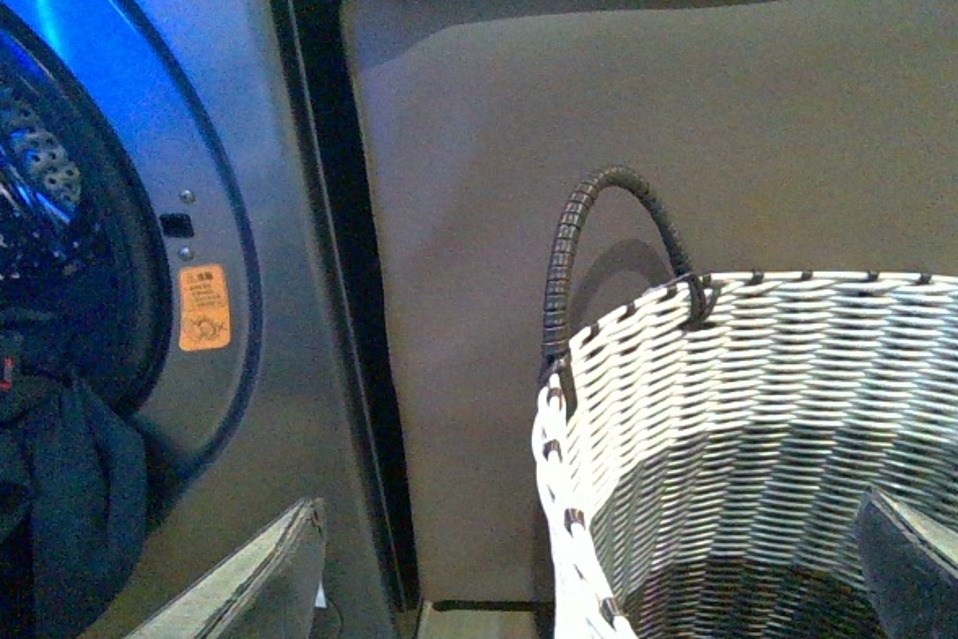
Could you tell me how far to the left or right the dark handle is from the fingers, in inches? right: 1.5 in
Which way should the end effector shift to line up with the woven basket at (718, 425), left or right? right
How far is the woven basket beyond where the jaws currently end, along the gripper axis, in inches? ~11.9 in
What's the forward offset of the dark handle from the fingertips along the tool axis, in inches? ~10.3 in
